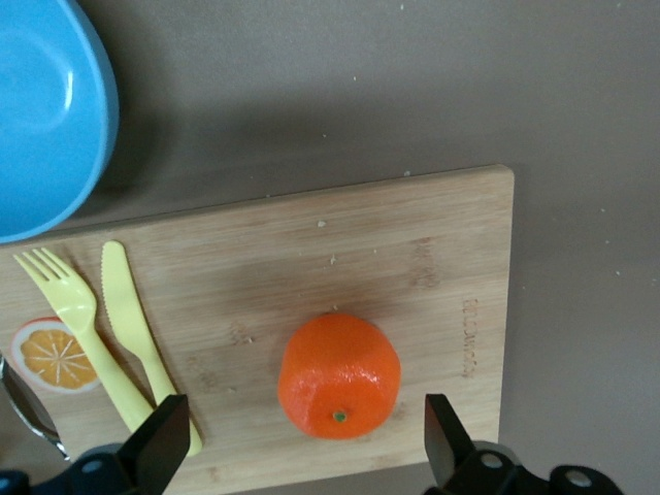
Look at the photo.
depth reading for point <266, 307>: 253 mm.
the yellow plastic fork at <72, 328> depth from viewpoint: 238 mm.
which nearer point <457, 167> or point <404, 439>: Point <457, 167>.
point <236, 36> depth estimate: 201 mm.
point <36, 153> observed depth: 201 mm.
